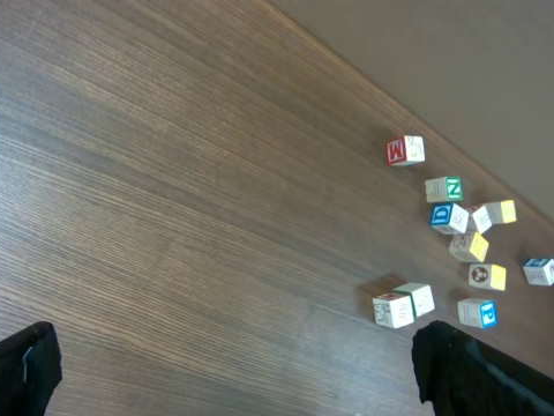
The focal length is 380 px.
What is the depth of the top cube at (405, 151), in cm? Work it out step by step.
Physical size ≈ 3.4 cm
Endpoints: (405, 135), (405, 164)
Size in pixels = 164 - 135 = 29 px
Distance from the camera = focal length · physical size / size in pixels = 380 · 3.4 / 29 = 44.6 cm
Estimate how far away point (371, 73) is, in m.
0.459
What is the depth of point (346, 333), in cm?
41.2
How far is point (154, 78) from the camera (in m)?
0.351
